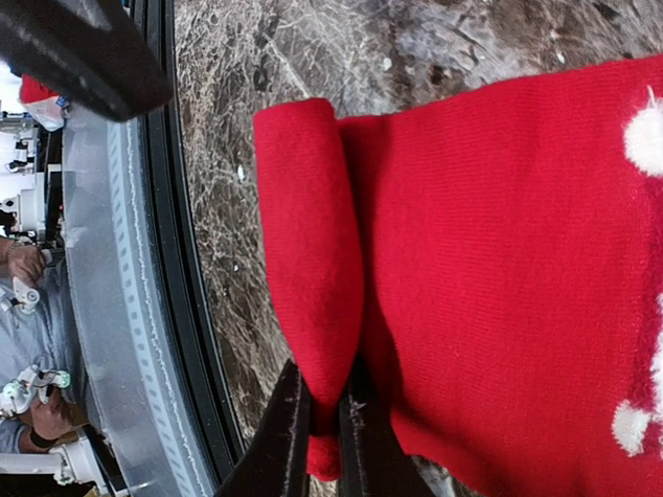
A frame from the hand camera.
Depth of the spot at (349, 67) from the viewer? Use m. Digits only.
0.084
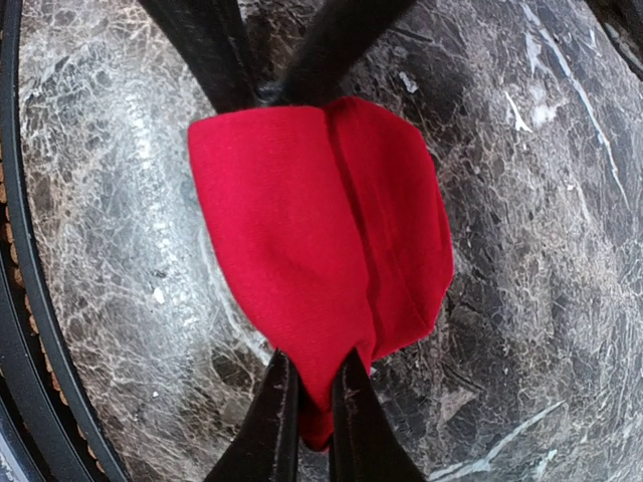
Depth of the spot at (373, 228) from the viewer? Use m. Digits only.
0.095
